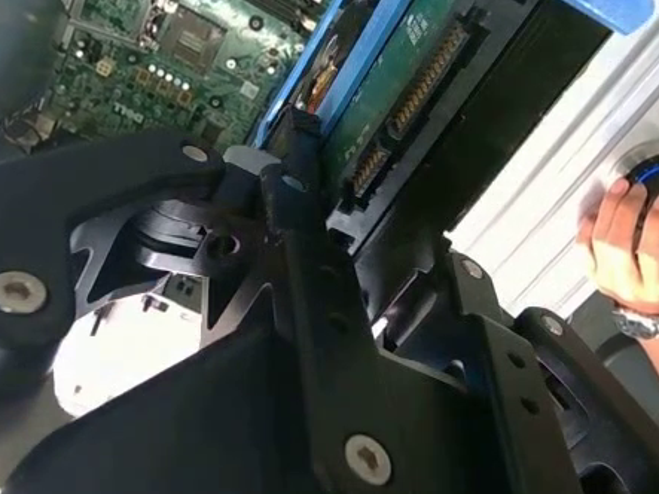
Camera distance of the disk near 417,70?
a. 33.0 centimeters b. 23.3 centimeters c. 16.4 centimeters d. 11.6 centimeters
d. 11.6 centimeters
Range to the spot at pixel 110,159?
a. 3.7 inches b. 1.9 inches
a. 3.7 inches
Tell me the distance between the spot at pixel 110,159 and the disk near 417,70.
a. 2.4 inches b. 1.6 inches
a. 2.4 inches
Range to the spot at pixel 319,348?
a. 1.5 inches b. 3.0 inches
b. 3.0 inches
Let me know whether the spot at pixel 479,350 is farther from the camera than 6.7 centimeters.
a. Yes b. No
a. Yes
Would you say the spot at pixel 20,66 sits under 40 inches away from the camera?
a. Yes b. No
a. Yes
